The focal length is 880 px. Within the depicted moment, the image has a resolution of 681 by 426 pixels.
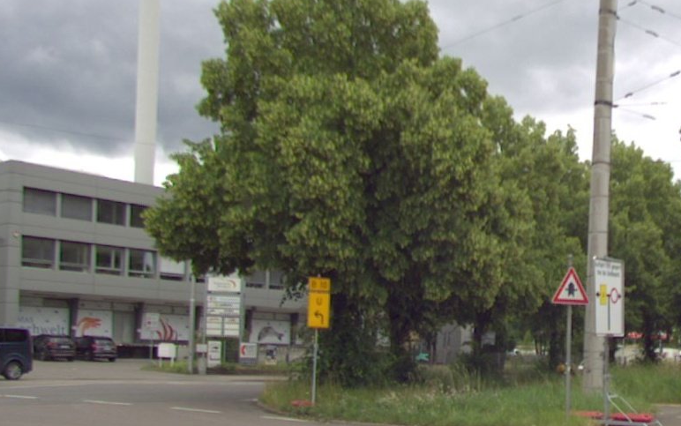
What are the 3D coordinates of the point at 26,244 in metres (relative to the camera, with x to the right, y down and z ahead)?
(-20.70, 2.34, 64.69)

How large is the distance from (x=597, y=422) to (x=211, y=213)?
13525 mm

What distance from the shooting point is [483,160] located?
919 inches

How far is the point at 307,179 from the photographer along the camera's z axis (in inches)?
925

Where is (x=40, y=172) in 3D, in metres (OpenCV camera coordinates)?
(-19.43, -2.31, 64.00)

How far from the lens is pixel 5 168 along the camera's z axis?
6300cm

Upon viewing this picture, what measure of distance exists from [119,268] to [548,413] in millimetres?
51986

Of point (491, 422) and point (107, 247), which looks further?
point (107, 247)

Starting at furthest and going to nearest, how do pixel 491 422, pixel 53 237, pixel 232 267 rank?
pixel 53 237, pixel 232 267, pixel 491 422

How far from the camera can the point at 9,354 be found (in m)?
35.4

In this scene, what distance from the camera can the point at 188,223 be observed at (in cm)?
2669

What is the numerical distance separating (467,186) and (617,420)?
803cm

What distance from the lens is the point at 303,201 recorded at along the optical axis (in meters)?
23.7

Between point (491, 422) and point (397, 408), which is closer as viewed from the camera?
point (491, 422)

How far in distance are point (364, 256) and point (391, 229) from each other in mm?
1081

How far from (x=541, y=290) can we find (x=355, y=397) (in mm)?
12792

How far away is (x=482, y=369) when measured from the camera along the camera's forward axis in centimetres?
4245

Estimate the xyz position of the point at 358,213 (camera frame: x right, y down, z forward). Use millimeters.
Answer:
(544, 13, 24614)

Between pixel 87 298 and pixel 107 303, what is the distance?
2622 mm

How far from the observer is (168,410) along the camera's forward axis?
2457cm

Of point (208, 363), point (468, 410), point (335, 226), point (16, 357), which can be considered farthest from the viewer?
point (208, 363)

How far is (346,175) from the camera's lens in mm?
24058

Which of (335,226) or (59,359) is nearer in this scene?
(335,226)
